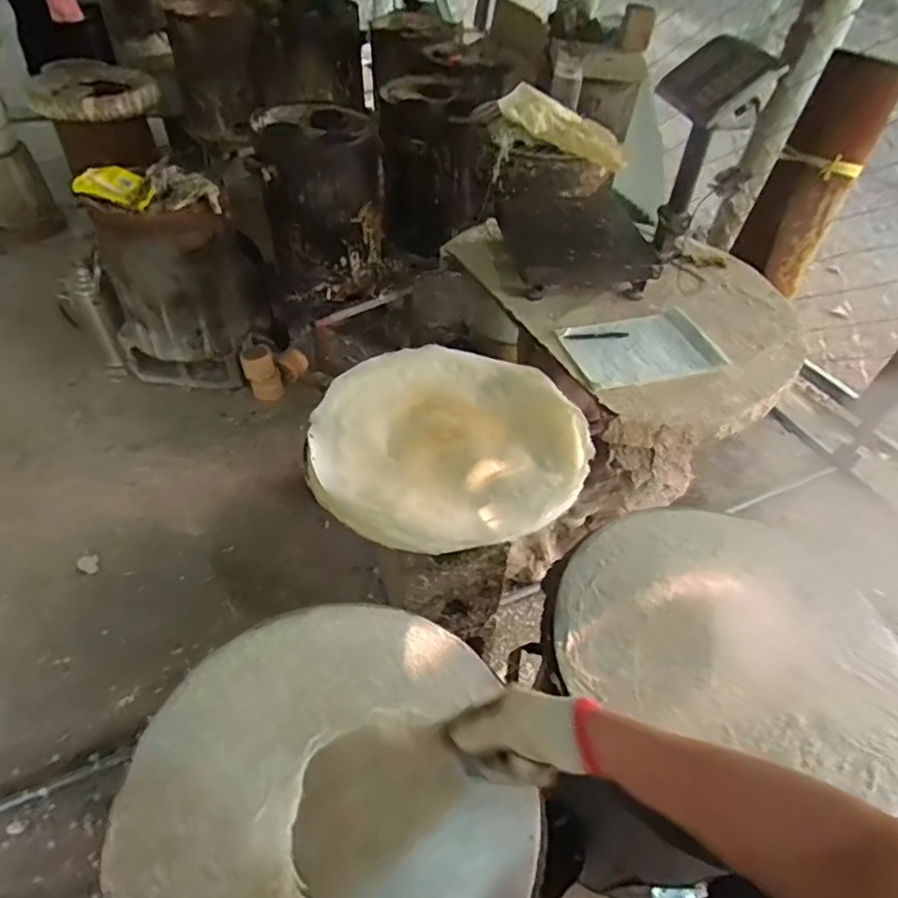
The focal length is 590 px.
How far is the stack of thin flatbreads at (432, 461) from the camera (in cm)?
86.5
